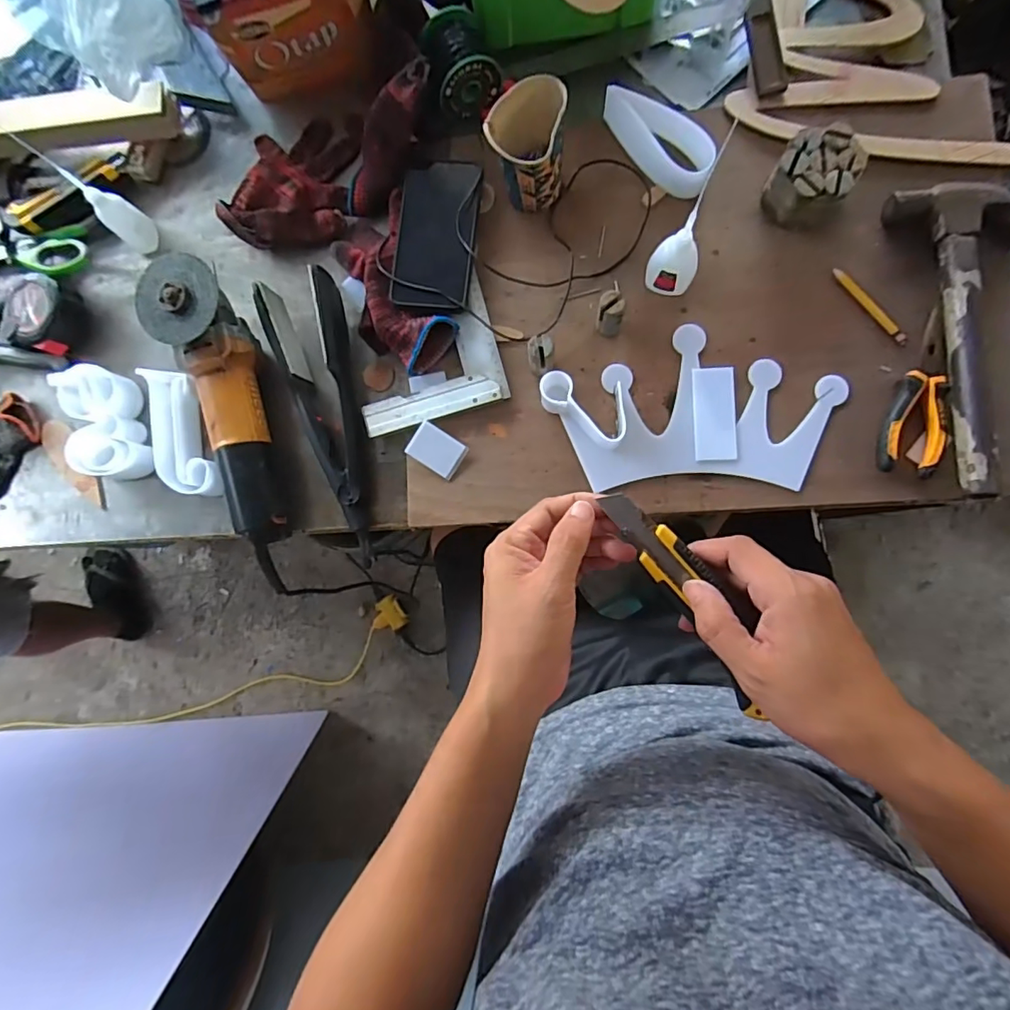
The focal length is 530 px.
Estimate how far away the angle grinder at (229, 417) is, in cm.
54.4
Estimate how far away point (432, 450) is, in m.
0.535
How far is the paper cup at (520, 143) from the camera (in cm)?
51.3
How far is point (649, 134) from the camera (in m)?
0.507
